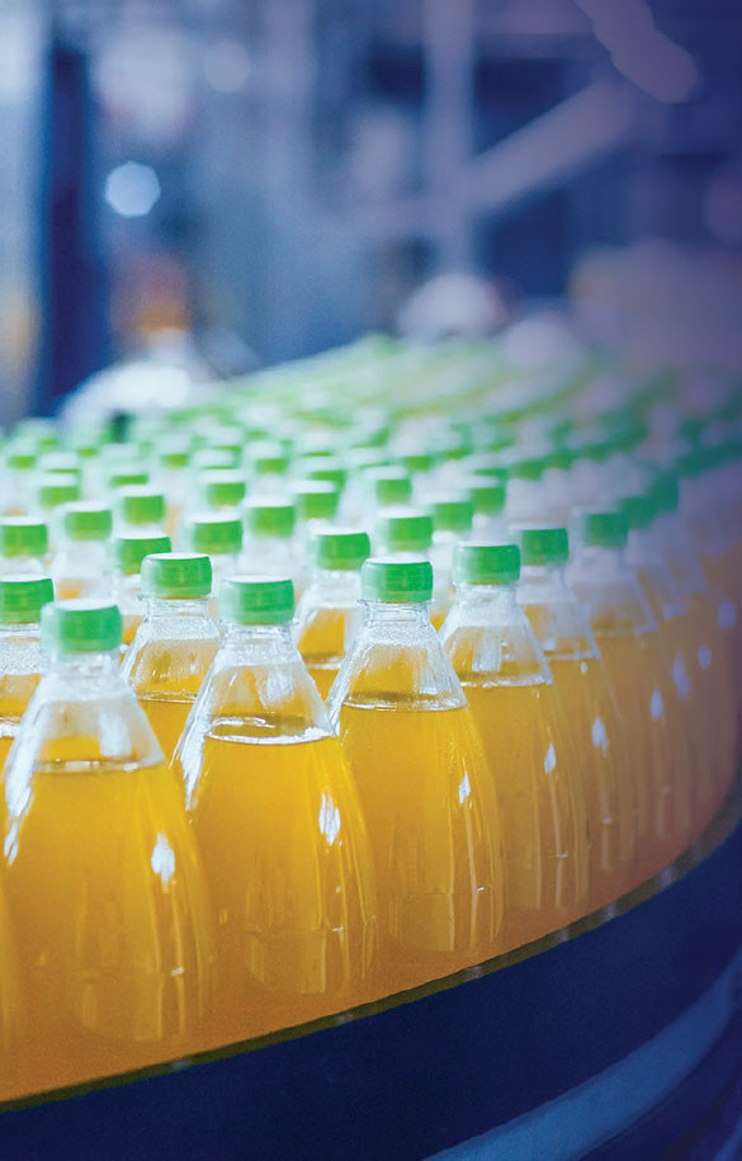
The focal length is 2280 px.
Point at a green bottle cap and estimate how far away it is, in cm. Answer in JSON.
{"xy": [81, 627], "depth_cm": 86.4}
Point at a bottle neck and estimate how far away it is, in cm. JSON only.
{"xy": [86, 666], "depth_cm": 89.9}
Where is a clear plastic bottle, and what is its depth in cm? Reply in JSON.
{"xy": [274, 827], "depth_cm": 94.4}
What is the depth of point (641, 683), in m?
1.211
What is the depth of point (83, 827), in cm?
89.2
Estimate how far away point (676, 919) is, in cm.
106.3
